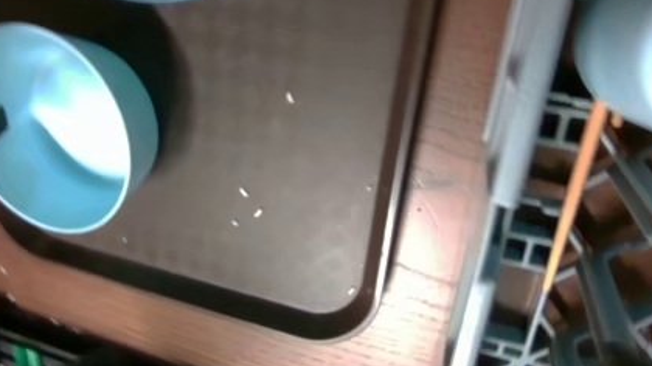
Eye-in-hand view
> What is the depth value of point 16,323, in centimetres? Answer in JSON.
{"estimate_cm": 43.2}
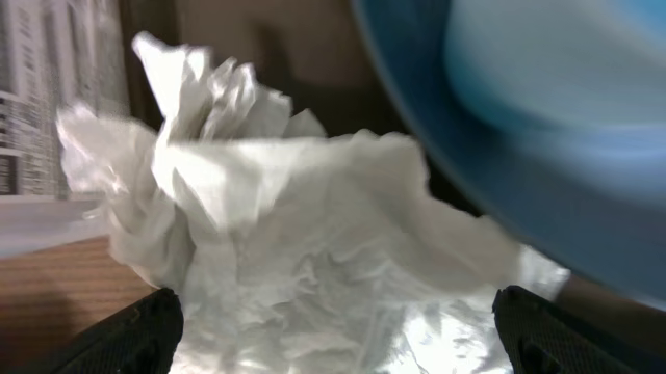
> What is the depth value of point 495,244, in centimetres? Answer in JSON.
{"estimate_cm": 10.7}
